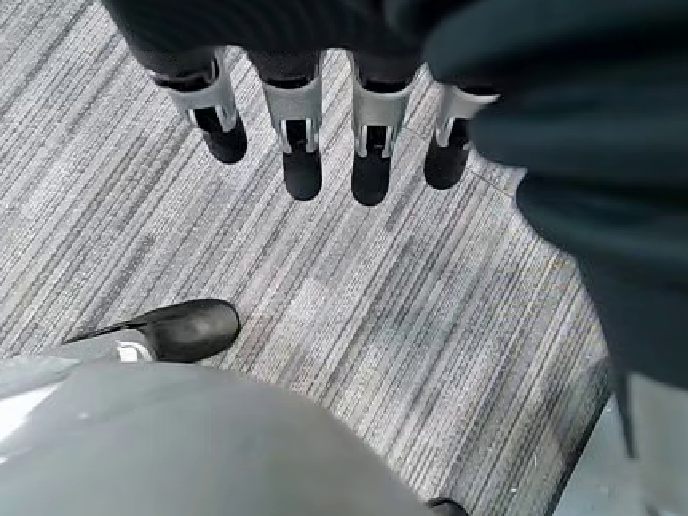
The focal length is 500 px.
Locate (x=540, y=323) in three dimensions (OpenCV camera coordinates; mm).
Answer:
(240, 80, 604)

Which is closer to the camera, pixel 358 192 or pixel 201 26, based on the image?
pixel 201 26

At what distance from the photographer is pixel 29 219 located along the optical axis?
0.525m

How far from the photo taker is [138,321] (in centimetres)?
51.2

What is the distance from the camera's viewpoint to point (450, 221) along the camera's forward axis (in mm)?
594

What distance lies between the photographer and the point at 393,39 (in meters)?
0.083

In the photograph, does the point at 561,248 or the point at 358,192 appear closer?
the point at 561,248

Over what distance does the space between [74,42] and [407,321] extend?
0.479 meters

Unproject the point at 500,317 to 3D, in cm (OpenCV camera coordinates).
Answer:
(18.9, 7.1, 59.6)

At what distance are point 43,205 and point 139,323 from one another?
16.4 centimetres

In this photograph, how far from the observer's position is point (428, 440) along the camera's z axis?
0.569m

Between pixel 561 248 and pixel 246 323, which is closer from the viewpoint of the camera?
pixel 561 248

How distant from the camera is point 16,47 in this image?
534mm

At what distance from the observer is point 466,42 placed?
0.202 ft

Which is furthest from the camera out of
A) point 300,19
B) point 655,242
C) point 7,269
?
point 7,269

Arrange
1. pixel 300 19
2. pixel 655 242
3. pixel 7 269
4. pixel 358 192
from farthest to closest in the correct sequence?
pixel 7 269 > pixel 358 192 > pixel 300 19 > pixel 655 242

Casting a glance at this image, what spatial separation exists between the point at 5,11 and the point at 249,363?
1.499ft

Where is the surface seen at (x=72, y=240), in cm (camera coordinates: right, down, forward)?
(-28.6, -1.8, 53.0)

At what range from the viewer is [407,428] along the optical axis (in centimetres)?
56.6

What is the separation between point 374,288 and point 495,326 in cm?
15.5

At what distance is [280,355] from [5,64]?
42.4 centimetres

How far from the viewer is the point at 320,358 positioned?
557 millimetres

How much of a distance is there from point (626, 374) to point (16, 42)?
65.1 cm
